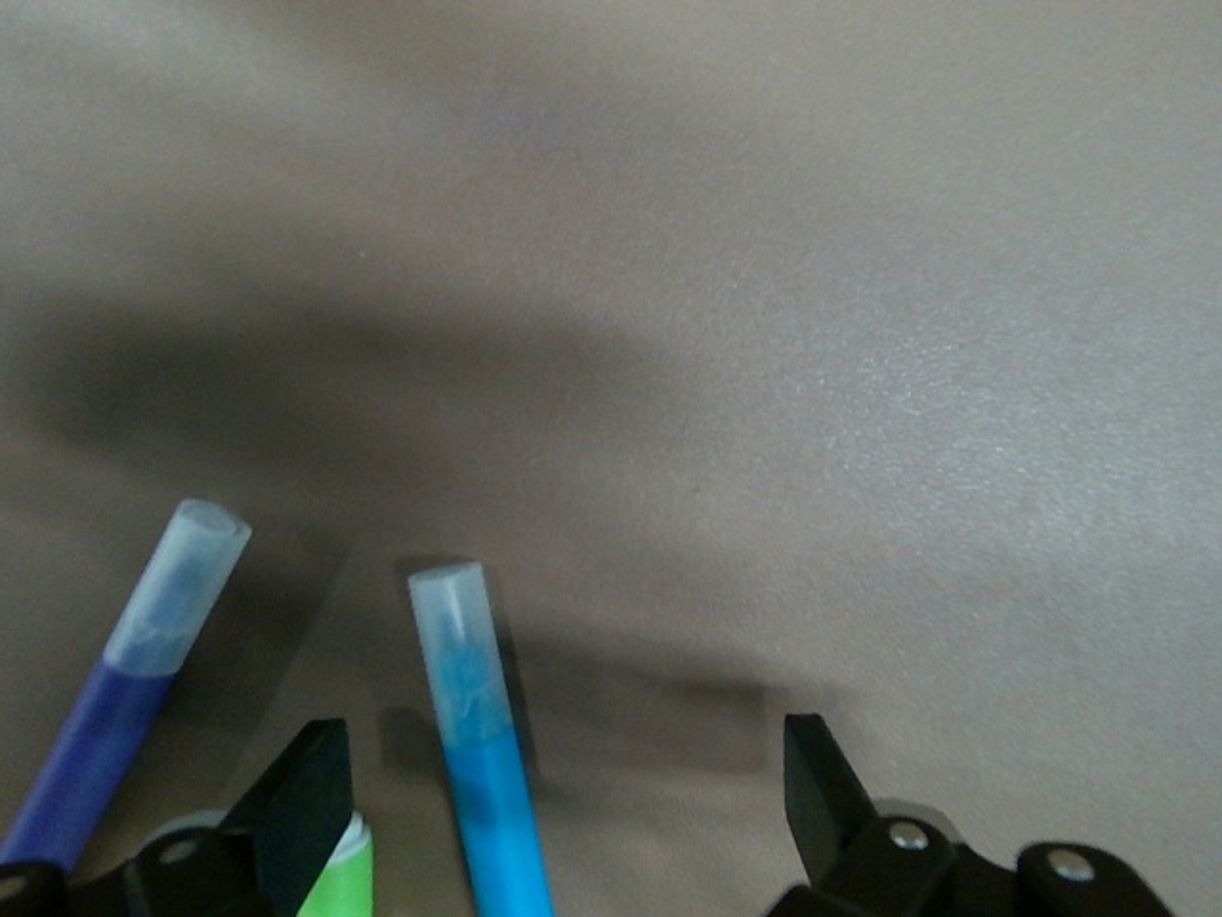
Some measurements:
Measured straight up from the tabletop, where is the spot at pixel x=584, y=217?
It's 0.0 cm up.
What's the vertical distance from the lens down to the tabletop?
It's 15.2 cm up.
